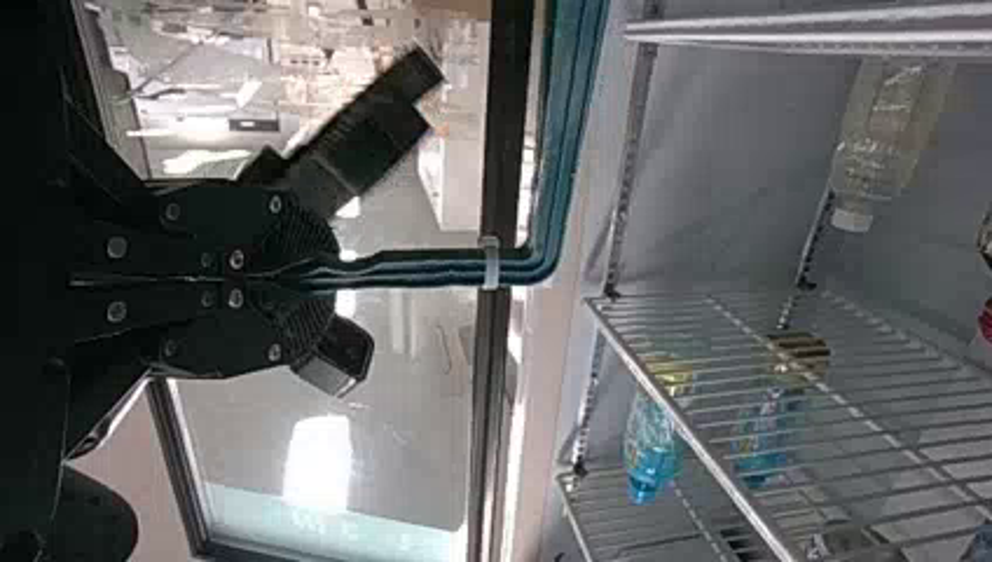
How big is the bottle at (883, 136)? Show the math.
True size ≈ 13.7 cm
Endpoints: (853, 230), (908, 64)
Size in pixels = √((908 - 853)² + (230 - 64)²) = 175 px
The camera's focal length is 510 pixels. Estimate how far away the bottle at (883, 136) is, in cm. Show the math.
Depth = focal length · true size / size in pixels = 510 · 13.7 / 175 = 39.9 cm
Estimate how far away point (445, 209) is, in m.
0.605
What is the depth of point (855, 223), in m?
0.447
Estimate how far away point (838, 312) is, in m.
0.635
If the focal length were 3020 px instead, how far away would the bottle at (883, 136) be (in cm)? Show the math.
Depth = focal length · true size / size in pixels = 3020 · 13.7 / 175 = 236.4 cm
